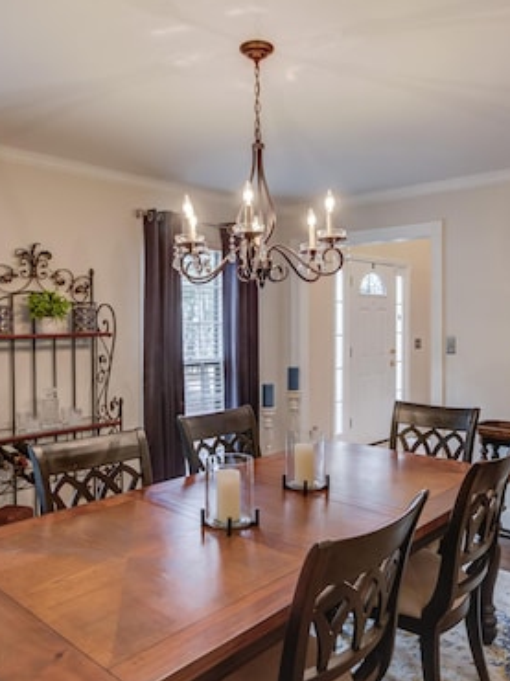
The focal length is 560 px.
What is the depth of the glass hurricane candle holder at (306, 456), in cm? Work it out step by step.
Edges: (312, 427), (312, 491)
True size ≈ 25.7 cm
Size in pixels = 491 - 427 = 64 px
Depth = focal length × true size / size in pixels = 560 × 25.7 / 64 = 224.9 cm
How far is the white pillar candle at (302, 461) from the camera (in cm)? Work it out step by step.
Edges: (304, 442), (304, 484)
True size ≈ 16.8 cm
Size in pixels = 484 - 442 = 42 px
Depth = focal length × true size / size in pixels = 560 × 16.8 / 42 = 224.0 cm
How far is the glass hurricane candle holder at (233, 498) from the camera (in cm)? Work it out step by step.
Edges: (229, 452), (229, 533)
True size ≈ 26.4 cm
Size in pixels = 533 - 452 = 81 px
Depth = focal length × true size / size in pixels = 560 × 26.4 / 81 = 182.5 cm
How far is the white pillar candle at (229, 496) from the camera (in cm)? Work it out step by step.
Edges: (225, 468), (226, 524)
True size ≈ 18.2 cm
Size in pixels = √((226 - 225)² + (524 - 468)²) = 56 px
Depth = focal length × true size / size in pixels = 560 × 18.2 / 56 = 182.0 cm
